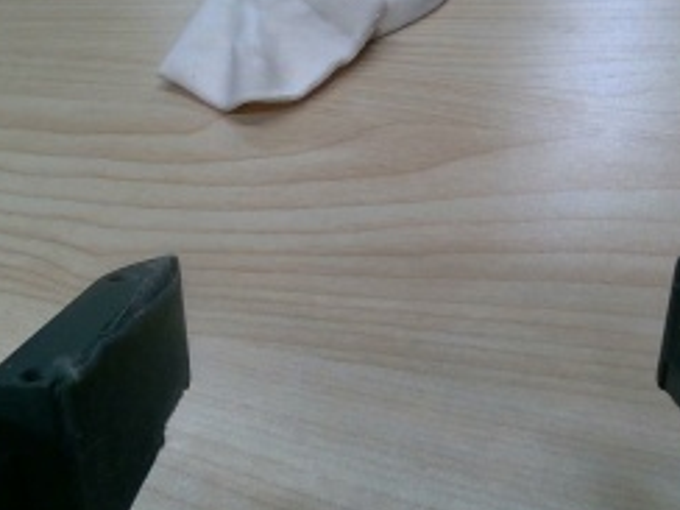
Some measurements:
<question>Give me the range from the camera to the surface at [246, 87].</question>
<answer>I'd say 20.5 centimetres.</answer>
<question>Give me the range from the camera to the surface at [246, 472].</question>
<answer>I'd say 12.3 centimetres.</answer>
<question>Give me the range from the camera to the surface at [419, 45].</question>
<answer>I'd say 21.9 centimetres.</answer>
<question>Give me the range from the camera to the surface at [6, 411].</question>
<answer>I'd say 6.4 centimetres.</answer>
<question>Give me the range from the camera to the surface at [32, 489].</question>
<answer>I'd say 6.6 centimetres.</answer>
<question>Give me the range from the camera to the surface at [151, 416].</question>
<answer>I'd say 8.3 centimetres.</answer>
